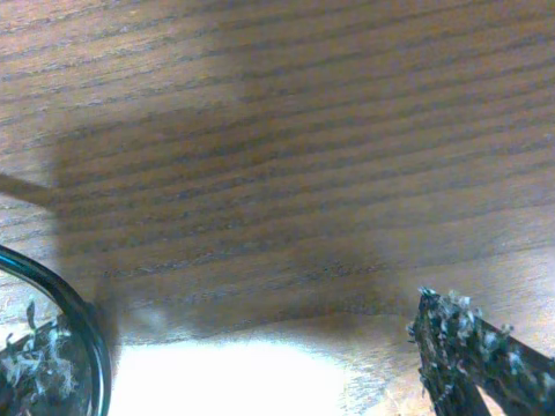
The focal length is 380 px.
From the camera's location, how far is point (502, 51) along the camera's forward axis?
99 mm

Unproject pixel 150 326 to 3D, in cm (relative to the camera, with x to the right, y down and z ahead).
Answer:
(-3.3, 3.1, 9.6)

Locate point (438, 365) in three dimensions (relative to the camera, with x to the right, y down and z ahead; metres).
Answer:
(0.034, 0.034, 0.083)

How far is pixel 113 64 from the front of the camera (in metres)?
0.086

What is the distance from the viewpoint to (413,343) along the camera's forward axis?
0.093 meters

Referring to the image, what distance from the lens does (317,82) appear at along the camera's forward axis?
94 mm

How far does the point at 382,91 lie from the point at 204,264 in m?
0.063

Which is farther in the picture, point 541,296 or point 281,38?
point 541,296

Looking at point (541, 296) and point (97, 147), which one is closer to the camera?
point (97, 147)

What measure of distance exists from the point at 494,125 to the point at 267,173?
0.061m

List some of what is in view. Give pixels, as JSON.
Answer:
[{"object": "dark shadow band", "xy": [205, 198]}]

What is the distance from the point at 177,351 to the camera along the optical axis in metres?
0.098

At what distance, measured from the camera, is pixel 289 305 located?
10.1 centimetres

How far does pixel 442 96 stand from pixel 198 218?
0.228 ft

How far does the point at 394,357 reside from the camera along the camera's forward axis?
0.108m

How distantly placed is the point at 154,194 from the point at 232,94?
3.2cm

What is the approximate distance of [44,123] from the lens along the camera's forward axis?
0.085 metres
